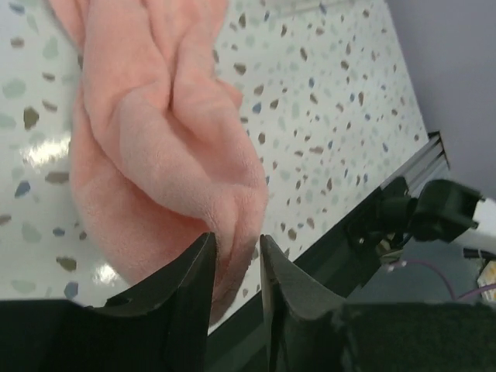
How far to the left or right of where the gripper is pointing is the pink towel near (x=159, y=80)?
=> 3.3 in left.
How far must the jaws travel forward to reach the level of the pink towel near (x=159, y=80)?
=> Still 7.9 in.
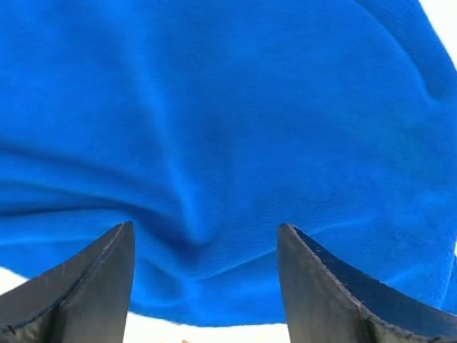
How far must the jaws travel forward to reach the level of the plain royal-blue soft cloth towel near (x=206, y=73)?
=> Still 3.3 in.
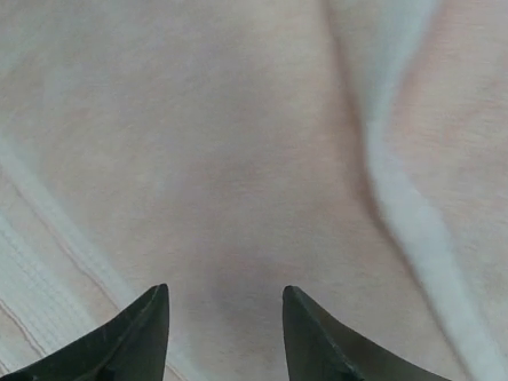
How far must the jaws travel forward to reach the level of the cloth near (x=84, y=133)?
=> Still 2.2 in.
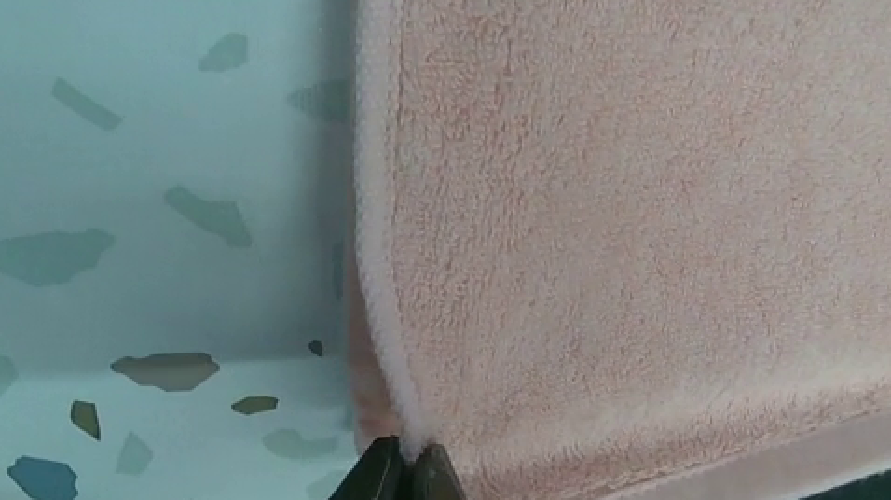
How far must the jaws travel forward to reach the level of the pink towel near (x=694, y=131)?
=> Still 2.0 in.
